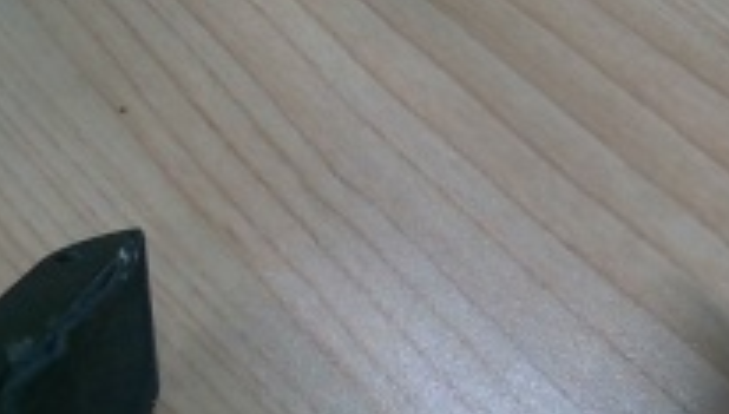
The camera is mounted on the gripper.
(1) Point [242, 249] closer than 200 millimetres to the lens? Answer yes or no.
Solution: Yes
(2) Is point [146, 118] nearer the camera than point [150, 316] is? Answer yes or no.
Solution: No
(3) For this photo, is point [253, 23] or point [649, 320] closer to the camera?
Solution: Point [649, 320]
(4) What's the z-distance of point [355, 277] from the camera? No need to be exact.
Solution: 110 millimetres
